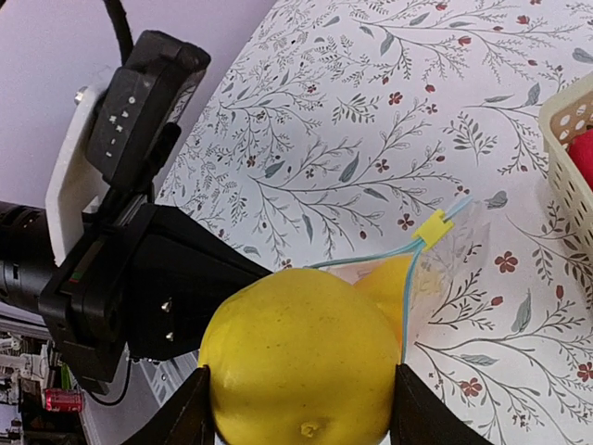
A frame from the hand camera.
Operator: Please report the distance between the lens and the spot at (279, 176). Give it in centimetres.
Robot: 37.7 centimetres
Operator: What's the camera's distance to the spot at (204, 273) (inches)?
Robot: 4.9 inches
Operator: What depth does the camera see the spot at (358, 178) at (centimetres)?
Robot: 30.6 centimetres
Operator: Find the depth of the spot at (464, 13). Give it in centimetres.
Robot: 27.3 centimetres
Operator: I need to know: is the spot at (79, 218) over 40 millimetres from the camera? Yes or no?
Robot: yes
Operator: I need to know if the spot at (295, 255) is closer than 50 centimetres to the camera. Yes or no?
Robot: yes
